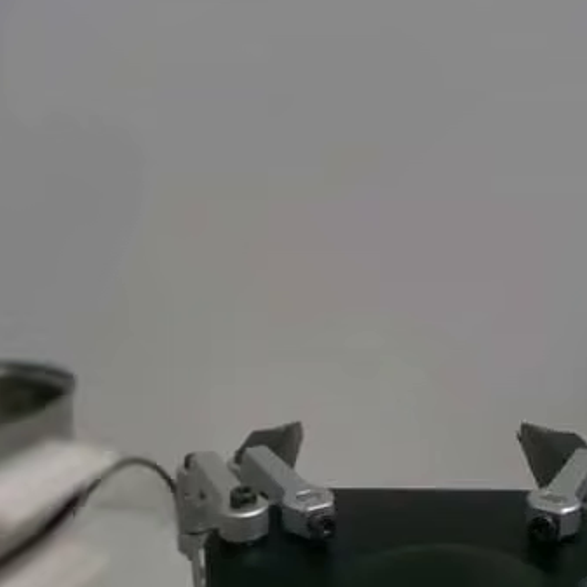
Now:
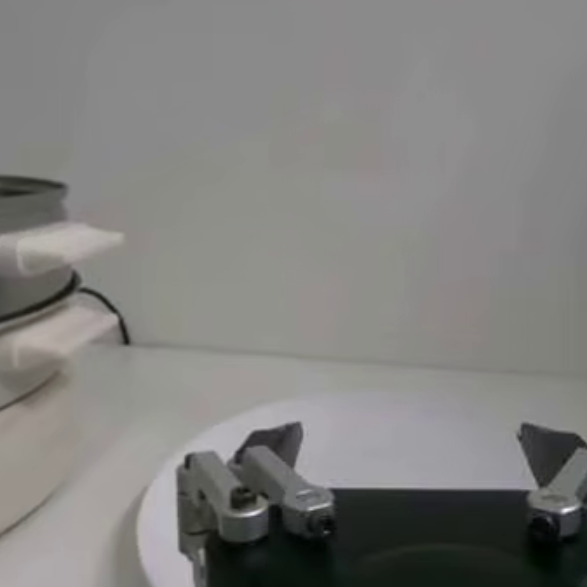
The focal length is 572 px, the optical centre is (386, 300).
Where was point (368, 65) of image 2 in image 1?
[438, 213]
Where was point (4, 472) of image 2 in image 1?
out of view
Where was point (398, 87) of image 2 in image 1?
[473, 236]
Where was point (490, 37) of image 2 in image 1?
[583, 172]
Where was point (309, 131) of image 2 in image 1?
[373, 289]
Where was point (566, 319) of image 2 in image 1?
out of view
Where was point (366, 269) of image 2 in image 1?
[445, 447]
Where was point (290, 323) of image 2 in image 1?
hidden
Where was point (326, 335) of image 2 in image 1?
hidden
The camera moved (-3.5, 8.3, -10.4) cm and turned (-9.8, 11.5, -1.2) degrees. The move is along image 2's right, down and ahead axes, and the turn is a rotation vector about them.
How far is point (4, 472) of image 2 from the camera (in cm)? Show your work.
Match in image 1: out of view, so can't triangulate
Depth by eye ≈ 35.9 cm
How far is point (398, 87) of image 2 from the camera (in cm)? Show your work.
Match in image 1: (473, 236)
Lens distortion: small
Without the rotation = (473, 236) rotated by (9.8, -11.5, 1.2) degrees = (361, 136)
Disparity in y = 136 - 87 = 49 px
Pixels from centre = 136 - 300 = -164 px
Depth = (focal length * move down - pixels from centre * move ahead) / disparity = (572 * 8.3 - (-164) * (-10.4)) / 49 = (4747.6 - 1705.6) / 49 = 3042 / 49 = 62.1 cm
